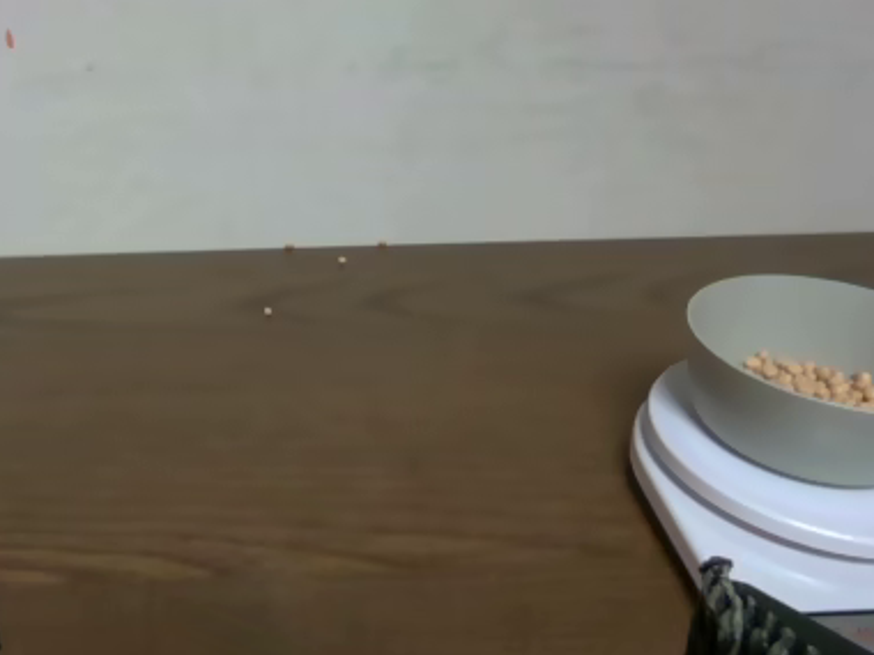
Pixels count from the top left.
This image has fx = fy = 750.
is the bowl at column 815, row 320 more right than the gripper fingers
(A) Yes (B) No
A
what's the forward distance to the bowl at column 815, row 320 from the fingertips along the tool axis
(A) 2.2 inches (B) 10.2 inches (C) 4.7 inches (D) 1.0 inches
B
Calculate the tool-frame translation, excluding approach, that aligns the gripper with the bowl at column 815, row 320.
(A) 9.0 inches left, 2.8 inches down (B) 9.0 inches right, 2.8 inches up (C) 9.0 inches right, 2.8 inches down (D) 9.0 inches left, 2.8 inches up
C
